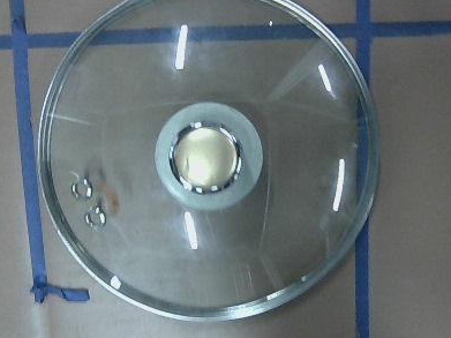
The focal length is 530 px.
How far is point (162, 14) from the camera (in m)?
0.37
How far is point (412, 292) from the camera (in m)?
0.40
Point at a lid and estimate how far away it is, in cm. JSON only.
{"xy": [208, 147], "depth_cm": 32.1}
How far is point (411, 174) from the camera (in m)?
0.39
